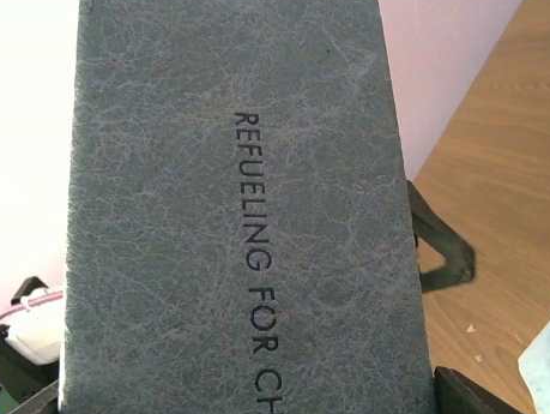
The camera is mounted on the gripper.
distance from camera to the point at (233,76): 95 mm
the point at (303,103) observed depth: 97 mm
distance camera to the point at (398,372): 85 mm
